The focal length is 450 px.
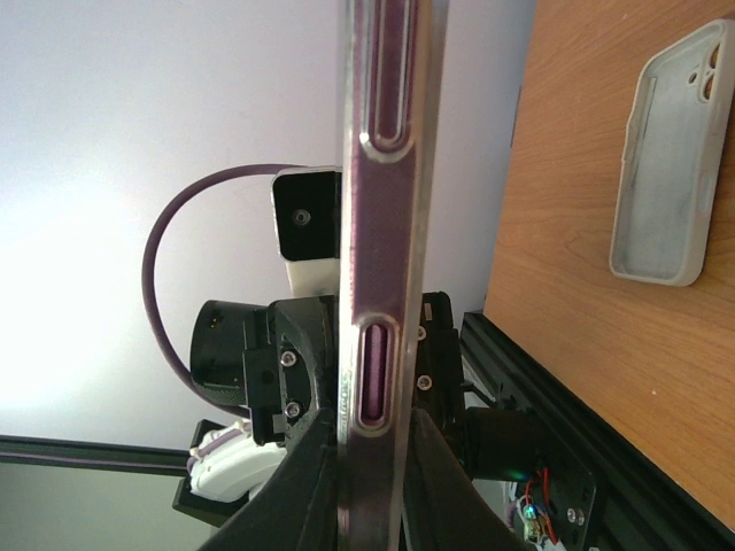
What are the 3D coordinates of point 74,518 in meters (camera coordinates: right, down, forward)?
(-0.553, 0.462, 0.838)

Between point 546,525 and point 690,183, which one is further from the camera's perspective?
point 546,525

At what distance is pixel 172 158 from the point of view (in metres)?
0.639

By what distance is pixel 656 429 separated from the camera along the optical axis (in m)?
0.270

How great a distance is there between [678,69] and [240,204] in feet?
1.735

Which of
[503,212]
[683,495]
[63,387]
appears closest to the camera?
[683,495]

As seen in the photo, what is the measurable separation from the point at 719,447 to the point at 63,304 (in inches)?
30.70

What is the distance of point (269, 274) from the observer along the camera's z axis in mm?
673

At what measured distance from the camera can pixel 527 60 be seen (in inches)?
21.76

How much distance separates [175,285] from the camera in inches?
26.43

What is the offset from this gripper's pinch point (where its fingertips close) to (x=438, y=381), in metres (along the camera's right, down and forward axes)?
(0.032, 0.019, 0.117)

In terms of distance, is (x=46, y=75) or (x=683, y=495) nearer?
(x=683, y=495)

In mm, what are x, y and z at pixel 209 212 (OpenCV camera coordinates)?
(-228, -88, 650)

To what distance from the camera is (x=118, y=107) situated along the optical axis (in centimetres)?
62.1

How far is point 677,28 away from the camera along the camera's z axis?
0.294 metres

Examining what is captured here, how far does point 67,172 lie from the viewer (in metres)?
0.634

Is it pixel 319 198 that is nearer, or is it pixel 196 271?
pixel 319 198

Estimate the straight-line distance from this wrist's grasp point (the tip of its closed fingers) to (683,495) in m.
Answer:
0.247

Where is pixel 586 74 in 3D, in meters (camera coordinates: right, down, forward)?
(0.201, -0.183, 0.407)

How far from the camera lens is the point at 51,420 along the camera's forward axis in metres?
0.712

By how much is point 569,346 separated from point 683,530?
0.162m

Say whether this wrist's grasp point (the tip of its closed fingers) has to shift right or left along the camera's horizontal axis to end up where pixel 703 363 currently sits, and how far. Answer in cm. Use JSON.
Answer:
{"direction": "right", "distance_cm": 18.2}

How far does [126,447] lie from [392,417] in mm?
813

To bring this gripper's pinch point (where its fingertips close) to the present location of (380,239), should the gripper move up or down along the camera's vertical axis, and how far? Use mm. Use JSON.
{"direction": "up", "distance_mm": 37}

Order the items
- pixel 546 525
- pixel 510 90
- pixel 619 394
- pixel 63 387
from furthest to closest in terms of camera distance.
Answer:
pixel 63 387 → pixel 510 90 → pixel 546 525 → pixel 619 394

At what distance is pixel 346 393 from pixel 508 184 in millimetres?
559

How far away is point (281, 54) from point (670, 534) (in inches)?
25.64
